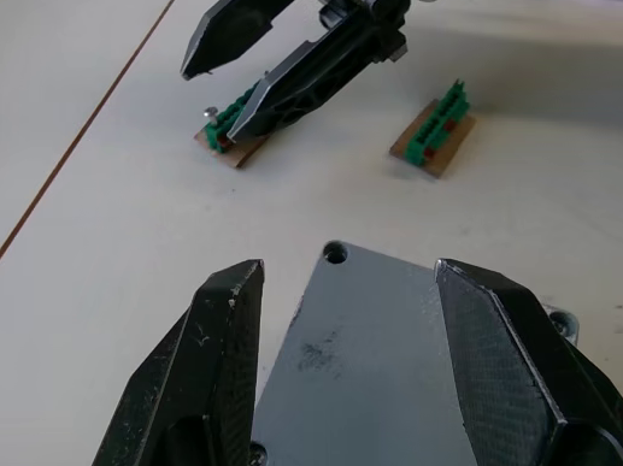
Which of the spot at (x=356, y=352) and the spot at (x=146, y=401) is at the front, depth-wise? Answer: The spot at (x=146, y=401), by the look of it.
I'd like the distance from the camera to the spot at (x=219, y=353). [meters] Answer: About 0.064 m from the camera.
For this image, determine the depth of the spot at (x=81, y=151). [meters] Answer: About 0.243 m.
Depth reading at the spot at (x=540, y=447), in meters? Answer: Somewhere near 0.060 m.
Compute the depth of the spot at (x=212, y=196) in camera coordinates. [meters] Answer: The spot at (x=212, y=196) sits about 0.225 m away.
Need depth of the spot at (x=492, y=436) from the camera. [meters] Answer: About 0.073 m.
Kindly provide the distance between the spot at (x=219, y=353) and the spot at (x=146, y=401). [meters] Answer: Best guess: 0.011 m.
